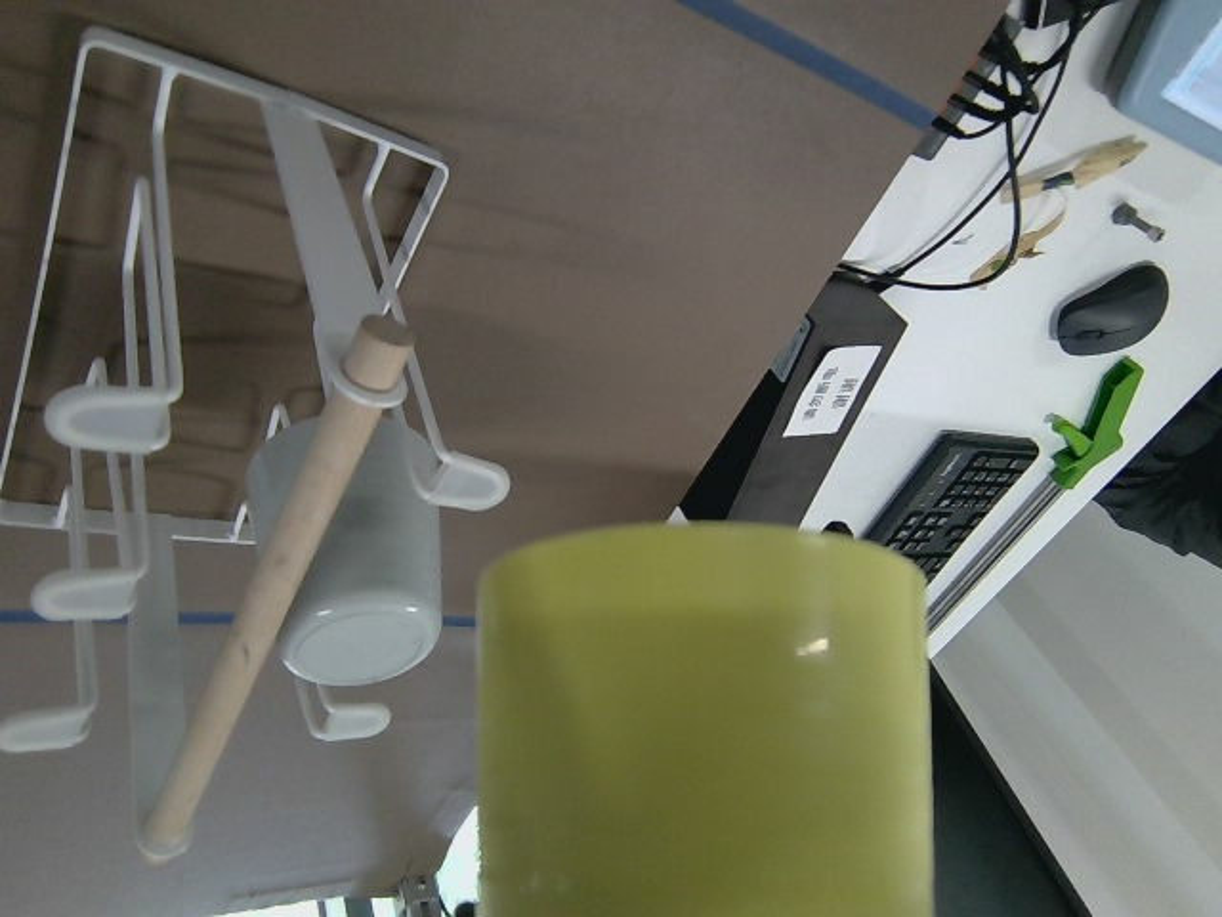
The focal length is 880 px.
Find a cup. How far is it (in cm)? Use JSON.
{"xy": [707, 692], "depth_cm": 11.3}
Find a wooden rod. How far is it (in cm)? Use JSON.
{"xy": [379, 348], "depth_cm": 20.9}
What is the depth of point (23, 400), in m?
0.371
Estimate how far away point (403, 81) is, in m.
0.342
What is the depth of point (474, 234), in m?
0.398
